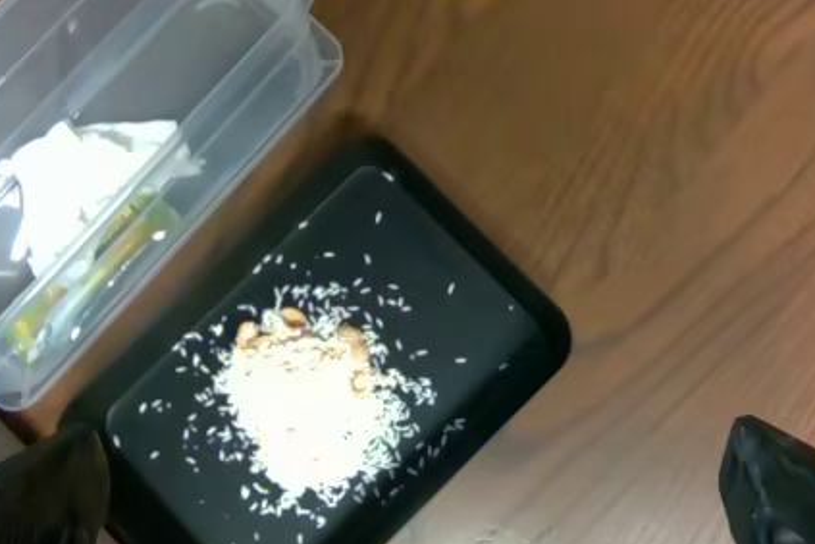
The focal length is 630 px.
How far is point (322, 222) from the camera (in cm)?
41.5
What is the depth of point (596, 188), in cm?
41.1
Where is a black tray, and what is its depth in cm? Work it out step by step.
Pixel: (382, 234)
Opposite edges: (203, 283), (419, 508)
Span in the image = √((419 - 203)² + (508 - 283)²) = 312 px
Real span ≈ 20.0 cm
Depth = focal length · real span / span in the image = 630 · 20.0 / 312 = 40.4 cm
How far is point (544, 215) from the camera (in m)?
0.410
